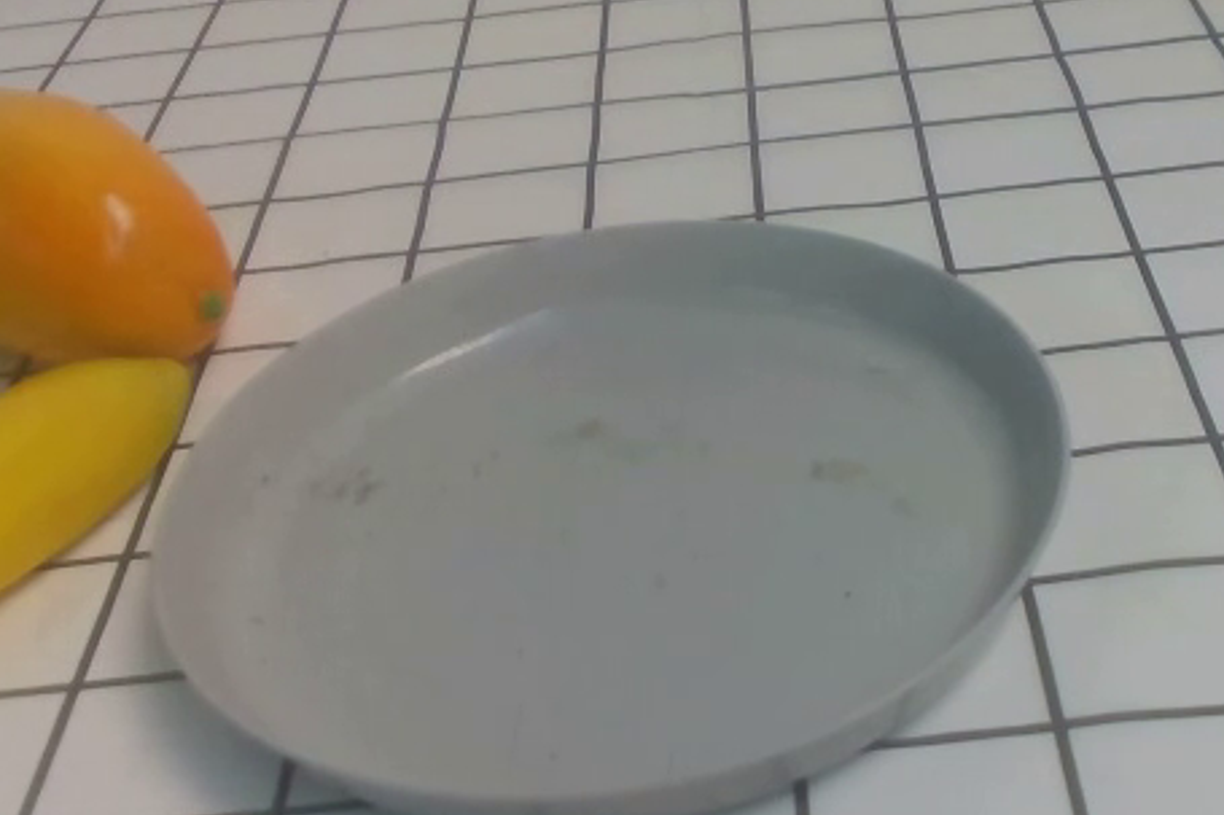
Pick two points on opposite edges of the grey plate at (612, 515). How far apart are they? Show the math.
Actual size: about 19.0 cm
Edges: (153, 610), (1070, 448)
Size in the image = sqrt((1070 - 153)^2 + (610 - 448)^2) = 931 px
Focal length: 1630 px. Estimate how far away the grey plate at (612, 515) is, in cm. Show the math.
Depth = focal length * actual size / size in the image = 1630 * 19.0 / 931 = 33.3 cm
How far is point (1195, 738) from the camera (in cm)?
30.2
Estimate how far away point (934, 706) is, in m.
0.31
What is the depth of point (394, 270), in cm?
44.6
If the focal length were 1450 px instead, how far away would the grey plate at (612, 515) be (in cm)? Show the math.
Depth = focal length * actual size / size in the image = 1450 * 19.0 / 931 = 29.6 cm
